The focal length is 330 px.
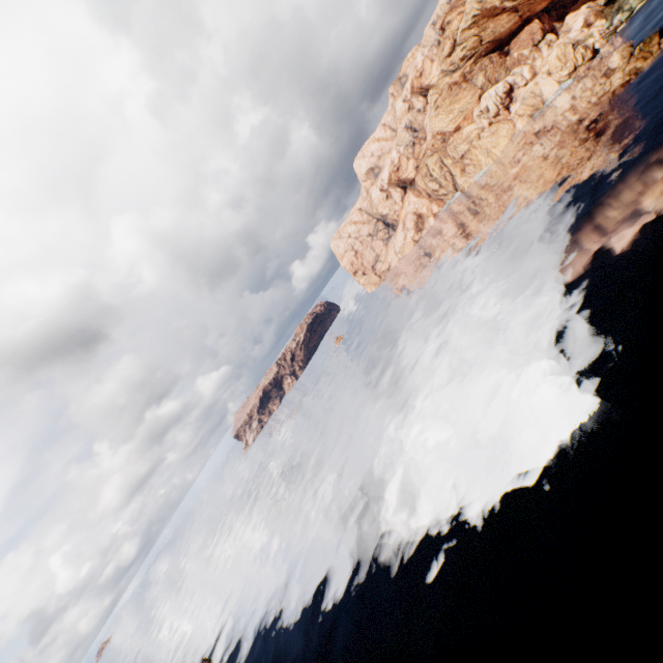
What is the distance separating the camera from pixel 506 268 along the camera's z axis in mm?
56531

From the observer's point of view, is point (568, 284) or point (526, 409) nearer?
point (526, 409)

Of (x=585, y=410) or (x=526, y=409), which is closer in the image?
(x=585, y=410)

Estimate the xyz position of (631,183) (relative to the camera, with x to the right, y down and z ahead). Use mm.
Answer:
(37912, -18661, 41906)

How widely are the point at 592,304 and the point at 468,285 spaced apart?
29965mm

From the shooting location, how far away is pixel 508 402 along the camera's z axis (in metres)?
38.0

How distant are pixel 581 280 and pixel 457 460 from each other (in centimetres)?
2606

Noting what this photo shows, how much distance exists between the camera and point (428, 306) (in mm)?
77562

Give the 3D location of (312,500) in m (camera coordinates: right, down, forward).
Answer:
(-3.98, 35.19, 68.88)

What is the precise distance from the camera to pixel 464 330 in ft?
184

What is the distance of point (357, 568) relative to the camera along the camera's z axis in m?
43.6

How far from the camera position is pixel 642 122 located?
4756 centimetres

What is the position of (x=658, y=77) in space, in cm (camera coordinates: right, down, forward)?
(5031, -3915, 5103)

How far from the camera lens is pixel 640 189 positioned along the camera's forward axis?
131ft

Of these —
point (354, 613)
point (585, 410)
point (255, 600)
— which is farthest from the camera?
point (255, 600)

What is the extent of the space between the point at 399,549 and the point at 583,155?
6793cm

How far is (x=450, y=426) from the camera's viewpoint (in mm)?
44500

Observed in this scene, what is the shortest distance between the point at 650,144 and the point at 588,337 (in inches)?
1217

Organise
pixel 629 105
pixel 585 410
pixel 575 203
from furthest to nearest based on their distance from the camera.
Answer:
pixel 629 105, pixel 575 203, pixel 585 410

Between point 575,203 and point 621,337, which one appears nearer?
point 621,337

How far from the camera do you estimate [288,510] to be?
77375 millimetres

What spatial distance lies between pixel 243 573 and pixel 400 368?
6098 cm

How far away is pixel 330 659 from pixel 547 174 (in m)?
84.2
